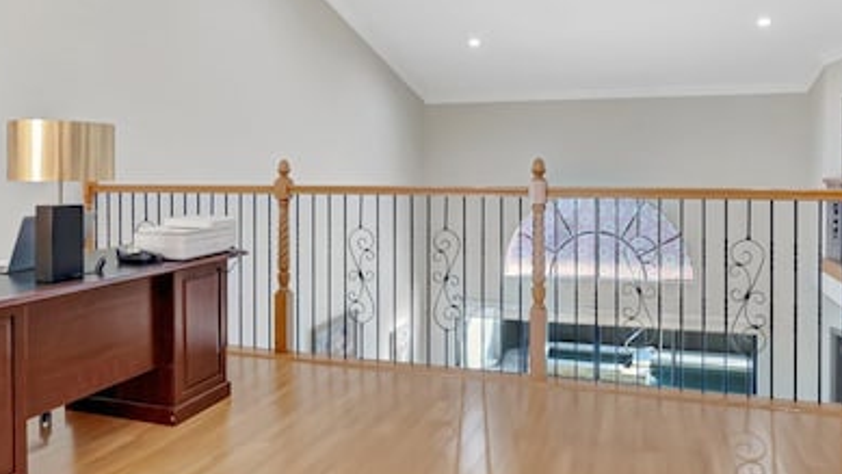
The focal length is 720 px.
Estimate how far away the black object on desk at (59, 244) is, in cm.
261.9
